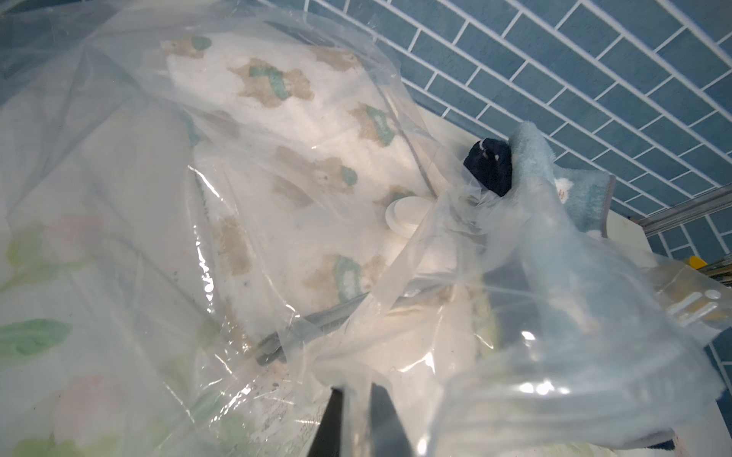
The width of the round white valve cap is 1.4 inches.
